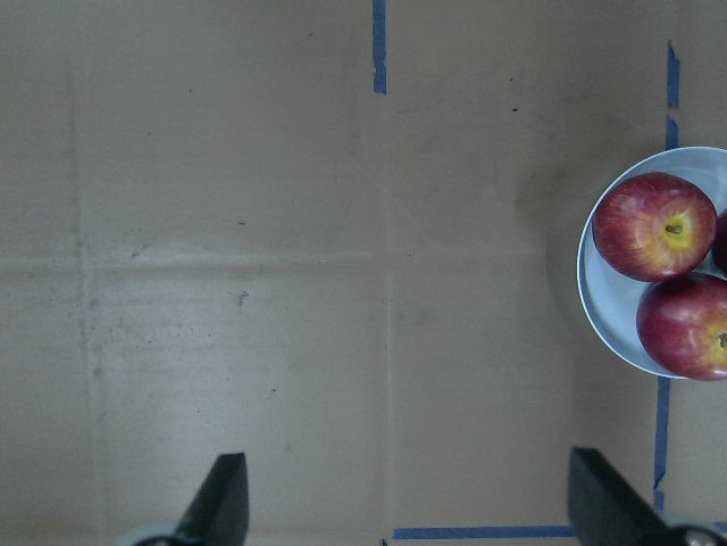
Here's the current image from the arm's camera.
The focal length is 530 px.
The distance between the lens and point (529, 414) is 0.45 m.
Point (248, 412) has a depth from the camera of 0.45 m.
A string stretched from point (379, 182) to point (511, 385) would measure 0.20 m.
A straight line from point (529, 414) to point (242, 152) would be 0.32 m long.
The distance of point (44, 246) from point (528, 322) is about 0.41 m.
By my estimate, point (44, 246) is 0.44 m from the camera.
